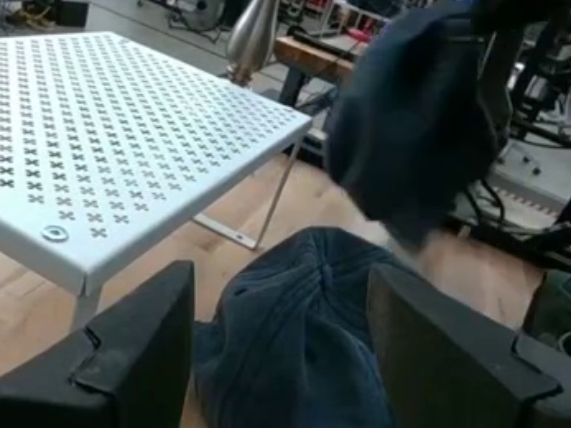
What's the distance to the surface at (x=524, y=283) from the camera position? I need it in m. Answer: 0.650 m.
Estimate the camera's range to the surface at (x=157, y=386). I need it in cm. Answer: 7.3 cm.
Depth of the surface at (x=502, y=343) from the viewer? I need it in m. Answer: 0.074 m.
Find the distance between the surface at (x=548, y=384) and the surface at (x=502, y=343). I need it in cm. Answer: 1.1 cm.
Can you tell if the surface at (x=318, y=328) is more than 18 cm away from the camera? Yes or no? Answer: Yes.
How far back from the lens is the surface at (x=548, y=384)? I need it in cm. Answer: 6.4 cm.
